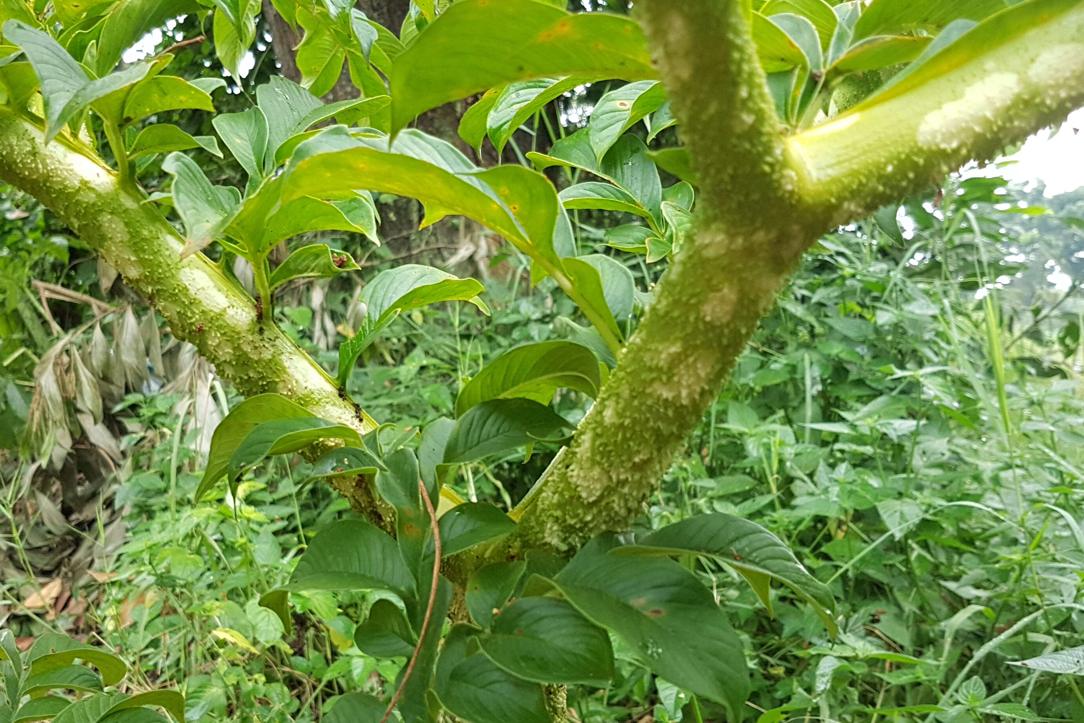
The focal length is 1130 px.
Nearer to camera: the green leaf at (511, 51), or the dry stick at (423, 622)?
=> The green leaf
